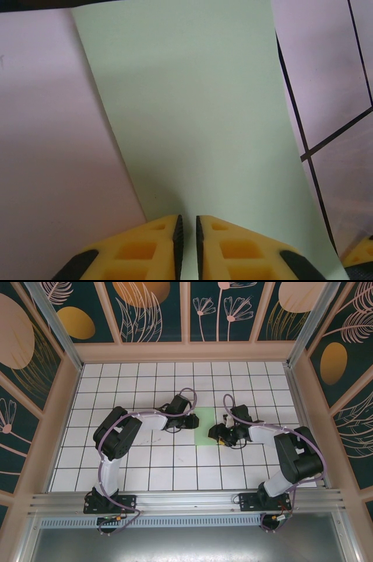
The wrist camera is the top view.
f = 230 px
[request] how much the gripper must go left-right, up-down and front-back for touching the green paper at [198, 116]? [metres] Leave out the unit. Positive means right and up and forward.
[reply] [0.004, 0.036, 0.028]
